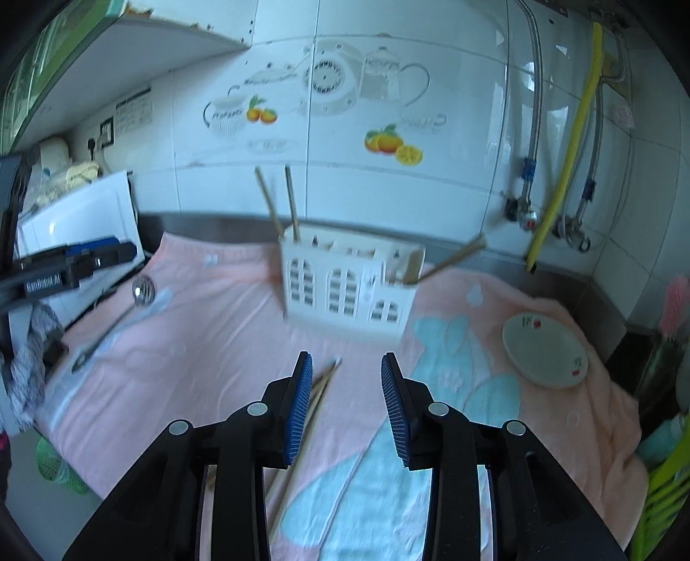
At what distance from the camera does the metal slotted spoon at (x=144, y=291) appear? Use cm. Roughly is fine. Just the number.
41
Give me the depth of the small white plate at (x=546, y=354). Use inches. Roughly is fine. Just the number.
14
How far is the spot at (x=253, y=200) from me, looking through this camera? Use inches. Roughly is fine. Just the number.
19
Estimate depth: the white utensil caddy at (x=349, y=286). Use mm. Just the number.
348
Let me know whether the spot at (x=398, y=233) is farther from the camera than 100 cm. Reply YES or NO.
NO.
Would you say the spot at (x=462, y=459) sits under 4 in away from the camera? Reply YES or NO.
YES.
